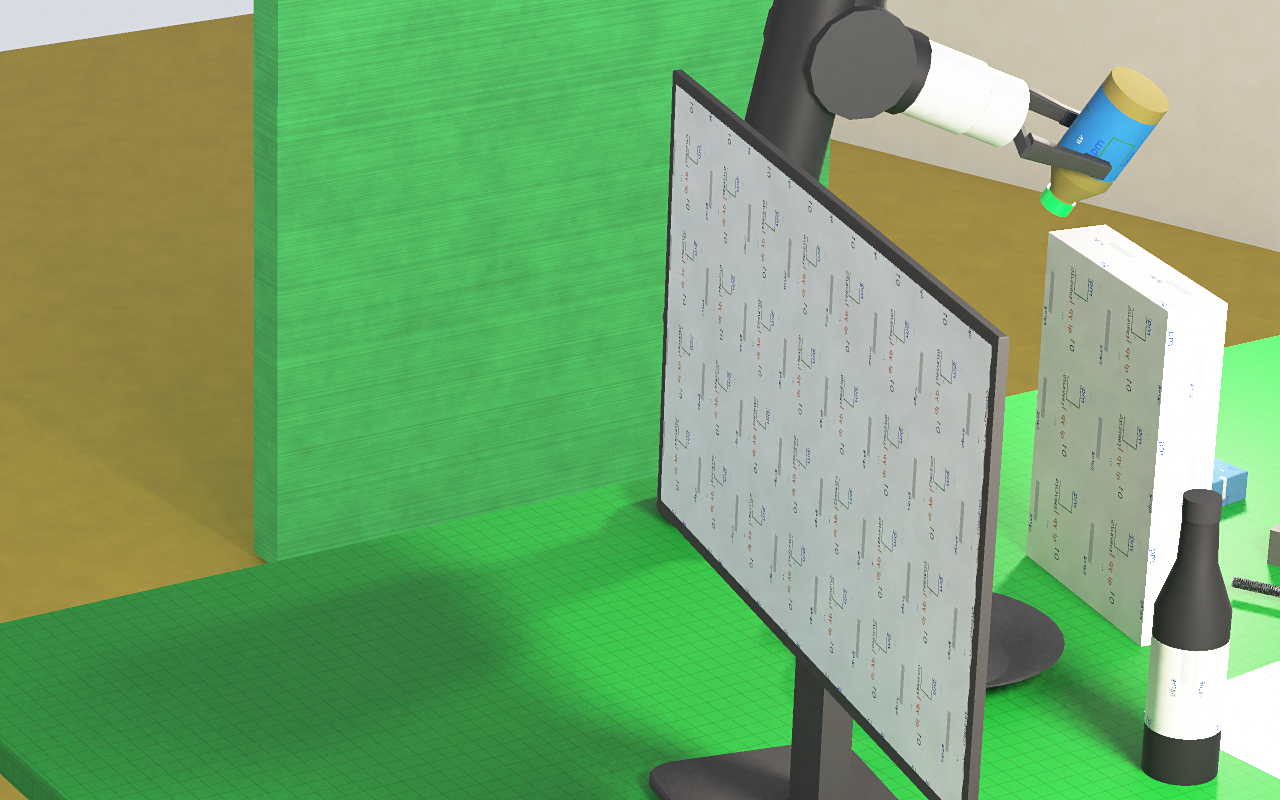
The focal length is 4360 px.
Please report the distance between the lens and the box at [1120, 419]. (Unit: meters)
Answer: That's 3.59 m.
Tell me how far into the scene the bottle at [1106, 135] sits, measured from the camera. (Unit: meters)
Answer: Estimated at 3.80 m.
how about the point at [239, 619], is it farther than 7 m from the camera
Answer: nope
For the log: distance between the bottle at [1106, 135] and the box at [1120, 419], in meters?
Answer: Close to 0.32 m.
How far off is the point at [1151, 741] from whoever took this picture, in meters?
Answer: That's 3.38 m.
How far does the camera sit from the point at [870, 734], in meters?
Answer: Somewhere near 3.12 m.
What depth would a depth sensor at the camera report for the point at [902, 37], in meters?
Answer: That's 3.68 m.
